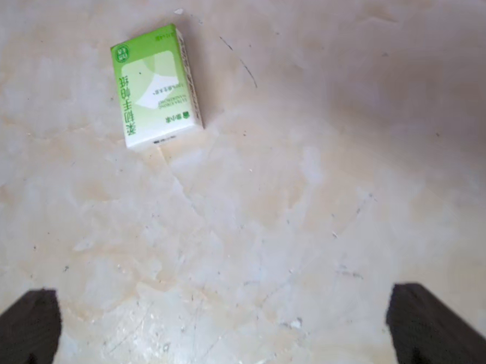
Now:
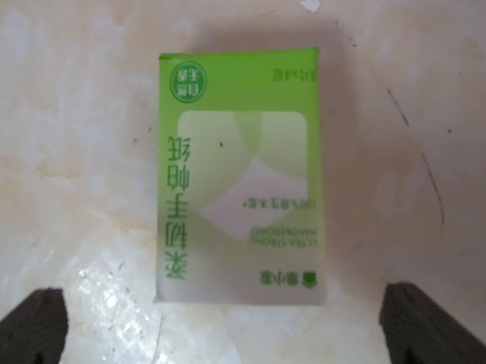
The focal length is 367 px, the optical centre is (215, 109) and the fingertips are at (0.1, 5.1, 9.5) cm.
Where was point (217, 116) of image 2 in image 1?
[136, 63]
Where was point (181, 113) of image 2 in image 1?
[121, 67]
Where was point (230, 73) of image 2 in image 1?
[138, 44]
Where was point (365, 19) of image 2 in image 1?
[204, 10]
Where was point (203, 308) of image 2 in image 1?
[155, 158]
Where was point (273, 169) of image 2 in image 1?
[162, 75]
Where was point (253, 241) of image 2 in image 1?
[160, 107]
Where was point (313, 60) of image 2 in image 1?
[172, 28]
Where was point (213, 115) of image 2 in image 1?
[134, 63]
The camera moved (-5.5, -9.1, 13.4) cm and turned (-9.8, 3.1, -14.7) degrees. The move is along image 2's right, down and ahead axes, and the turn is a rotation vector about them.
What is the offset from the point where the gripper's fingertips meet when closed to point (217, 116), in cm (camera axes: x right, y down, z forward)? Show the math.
In image 1: (136, 63)
Lens distortion: small
With the camera's turn undone = (136, 63) rotated by (9.8, -3.1, 14.7) degrees = (135, -26)
Shift in y = -26 - 116 = -142 px
Pixels from centre = -26 - 109 = -135 px
Depth = (focal length * move down - pixels from centre * move ahead) / shift = (367 * (-9.1) - (-135) * 13.4) / (-142) = (-3339.7 - (-1809)) / (-142) = -1530.7 / (-142) = 10.8 cm
Right of the camera = (x - centre x) * depth / focal length = (217 - 215) * 10.8 / 367 = 0.1 cm
Down from the camera = (y - centre y) * depth / focal length = (116 - 109) * 10.8 / 367 = 0.2 cm
Offset = (right, down, depth) - fingertips = (0.1, 0.2, 10.8) - (0.1, 5.1, 9.5) = (0.0, -4.9, 1.3) cm
If I closed now, would that point be between the fingertips? no
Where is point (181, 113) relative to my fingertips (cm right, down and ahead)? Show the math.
In image 1: (121, 67)
Lens distortion: small
With the camera's turn undone = (121, 67) rotated by (9.8, -3.1, 14.7) degrees = (118, -26)
Shift in y = -26 - 113 = -139 px
Pixels from centre = -26 - 109 = -135 px
Depth = (focal length * move down - pixels from centre * move ahead) / shift = (367 * (-9.1) - (-135) * 13.4) / (-139) = (-3339.7 - (-1809)) / (-139) = -1530.7 / (-139) = 11.0 cm
Right of the camera = (x - centre x) * depth / focal length = (181 - 215) * 11.0 / 367 = -1.0 cm
Down from the camera = (y - centre y) * depth / focal length = (113 - 109) * 11.0 / 367 = 0.1 cm
Offset = (right, down, depth) - fingertips = (-1.0, 0.1, 11.0) - (0.1, 5.1, 9.5) = (-1.1, -5.0, 1.5) cm
If I closed now, would that point be between the fingertips? no
